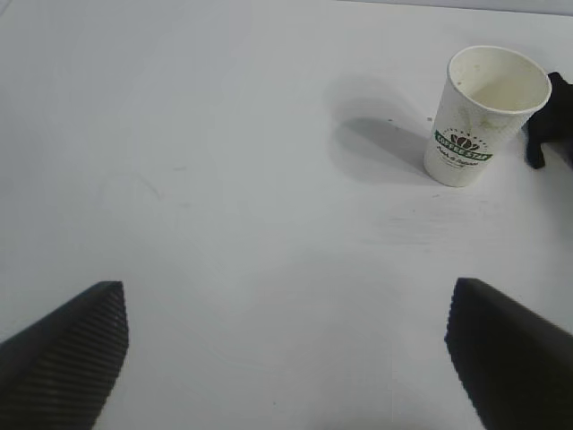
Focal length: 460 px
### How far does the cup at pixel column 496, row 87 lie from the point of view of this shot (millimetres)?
Depth: 447 millimetres.

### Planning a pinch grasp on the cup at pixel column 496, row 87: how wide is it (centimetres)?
Looks like 7.2 centimetres.

